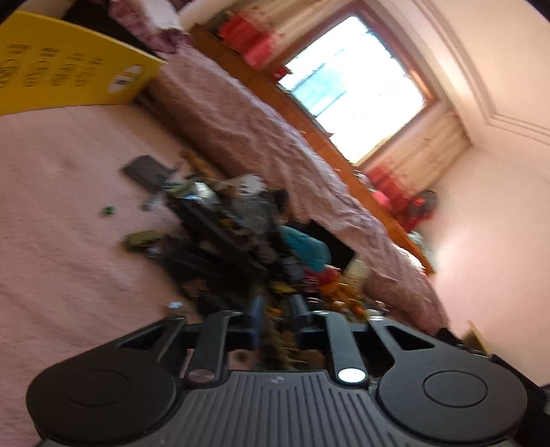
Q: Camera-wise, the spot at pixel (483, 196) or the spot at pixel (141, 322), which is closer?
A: the spot at pixel (141, 322)
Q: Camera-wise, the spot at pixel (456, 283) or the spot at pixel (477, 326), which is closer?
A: the spot at pixel (477, 326)
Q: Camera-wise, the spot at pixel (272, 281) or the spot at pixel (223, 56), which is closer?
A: the spot at pixel (272, 281)
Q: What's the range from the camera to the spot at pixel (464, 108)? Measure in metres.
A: approx. 2.22 m
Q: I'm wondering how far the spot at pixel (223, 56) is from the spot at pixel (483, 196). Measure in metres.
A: approx. 3.00 m
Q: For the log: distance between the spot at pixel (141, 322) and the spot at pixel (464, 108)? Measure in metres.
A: approx. 3.59 m
